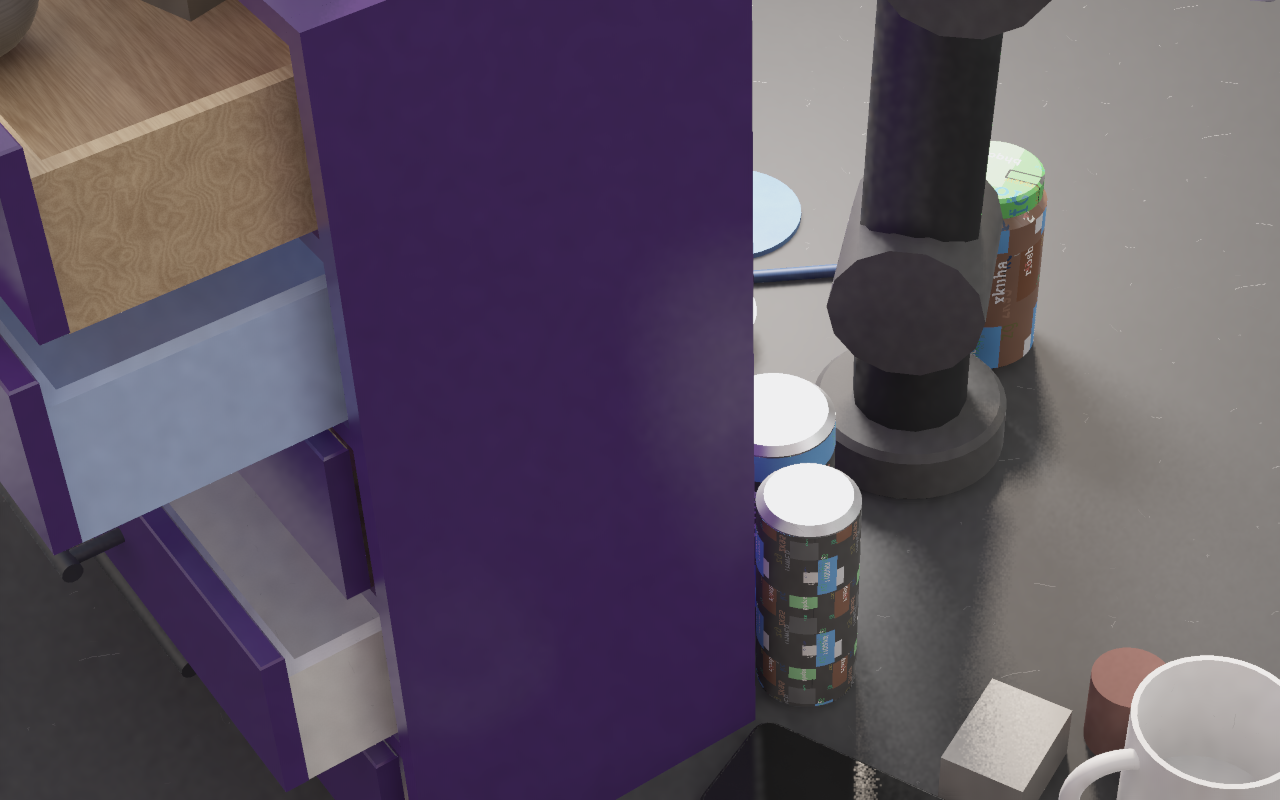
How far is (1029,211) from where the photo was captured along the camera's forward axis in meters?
1.35

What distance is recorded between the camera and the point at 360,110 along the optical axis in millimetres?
844

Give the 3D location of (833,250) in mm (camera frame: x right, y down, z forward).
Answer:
(127, -98, 1520)

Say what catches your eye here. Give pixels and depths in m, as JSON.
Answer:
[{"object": "can", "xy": [807, 583], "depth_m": 1.158}]

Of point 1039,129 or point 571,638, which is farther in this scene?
point 1039,129

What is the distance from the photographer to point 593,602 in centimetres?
108.3

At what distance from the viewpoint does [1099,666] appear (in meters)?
1.18

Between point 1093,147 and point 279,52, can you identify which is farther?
point 1093,147

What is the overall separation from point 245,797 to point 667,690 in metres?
0.23

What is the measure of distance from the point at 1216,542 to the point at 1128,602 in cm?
7.2

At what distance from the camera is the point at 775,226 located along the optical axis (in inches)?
60.43

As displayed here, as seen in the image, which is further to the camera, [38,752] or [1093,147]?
[1093,147]

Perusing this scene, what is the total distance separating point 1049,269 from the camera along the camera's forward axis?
1.50 meters

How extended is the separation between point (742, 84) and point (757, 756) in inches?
15.45

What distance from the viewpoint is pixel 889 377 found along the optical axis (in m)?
1.31

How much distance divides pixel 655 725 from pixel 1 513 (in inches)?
17.26

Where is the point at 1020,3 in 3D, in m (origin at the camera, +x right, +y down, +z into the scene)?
(0.166, -0.173, 1.012)

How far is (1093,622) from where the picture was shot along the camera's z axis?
126.3cm
